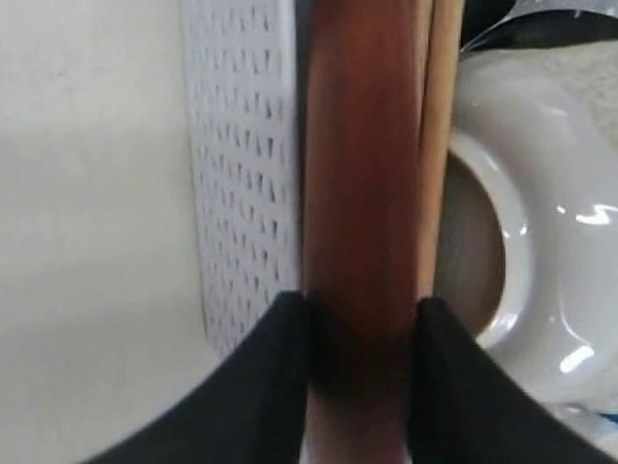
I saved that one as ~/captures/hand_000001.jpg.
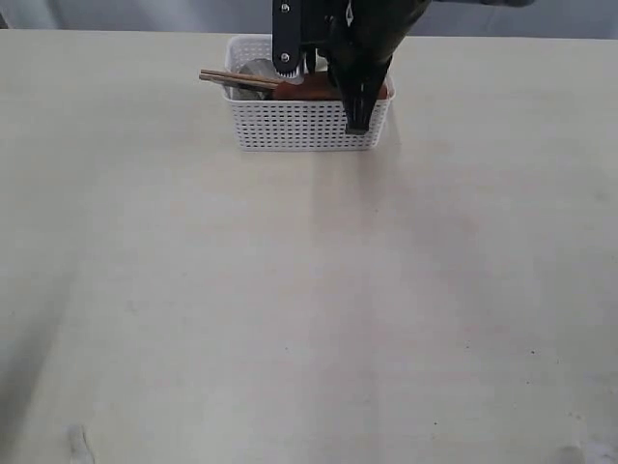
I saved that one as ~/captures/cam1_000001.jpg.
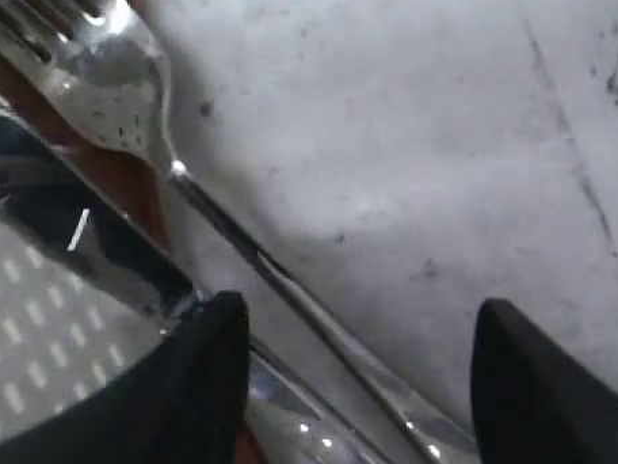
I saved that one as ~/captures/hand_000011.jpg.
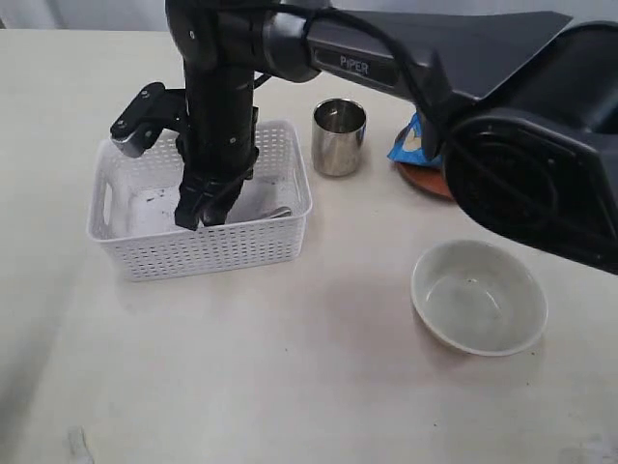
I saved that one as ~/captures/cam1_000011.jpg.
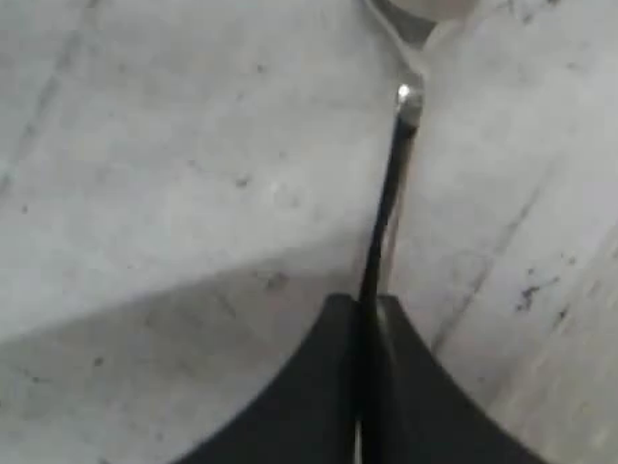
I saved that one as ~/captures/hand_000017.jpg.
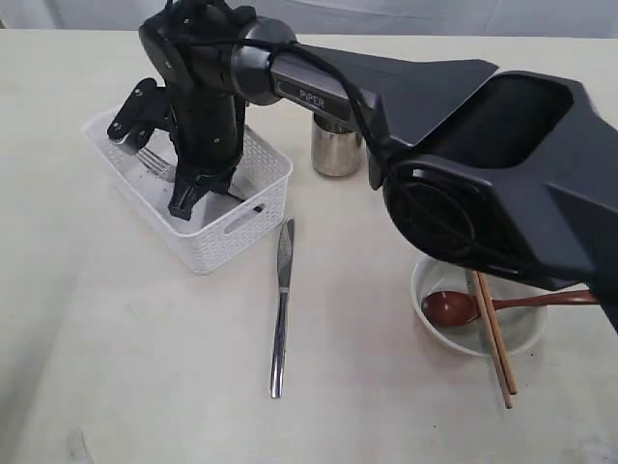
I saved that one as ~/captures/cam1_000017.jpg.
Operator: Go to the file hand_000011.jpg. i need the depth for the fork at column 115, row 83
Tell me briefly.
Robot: 142 mm or so.
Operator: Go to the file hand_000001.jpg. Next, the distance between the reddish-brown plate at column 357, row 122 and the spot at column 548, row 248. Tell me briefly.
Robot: About 63 mm apart.
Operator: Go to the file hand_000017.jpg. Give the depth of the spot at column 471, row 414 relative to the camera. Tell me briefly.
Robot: Maybe 80 mm.
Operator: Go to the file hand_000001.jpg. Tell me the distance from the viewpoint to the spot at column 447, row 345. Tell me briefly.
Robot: Around 97 mm.
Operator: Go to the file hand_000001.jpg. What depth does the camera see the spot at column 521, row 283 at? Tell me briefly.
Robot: Somewhere near 143 mm.
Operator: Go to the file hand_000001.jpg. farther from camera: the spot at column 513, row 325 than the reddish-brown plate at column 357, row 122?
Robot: Yes
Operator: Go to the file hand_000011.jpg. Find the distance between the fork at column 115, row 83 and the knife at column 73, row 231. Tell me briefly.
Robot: 36 mm
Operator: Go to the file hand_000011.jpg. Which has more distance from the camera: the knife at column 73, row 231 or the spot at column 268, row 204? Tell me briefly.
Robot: The spot at column 268, row 204 is further away.
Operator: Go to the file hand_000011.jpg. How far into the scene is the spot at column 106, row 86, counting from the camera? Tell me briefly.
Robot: Around 142 mm.
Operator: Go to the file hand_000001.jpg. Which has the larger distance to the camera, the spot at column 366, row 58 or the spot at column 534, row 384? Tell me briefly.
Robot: The spot at column 534, row 384 is farther.
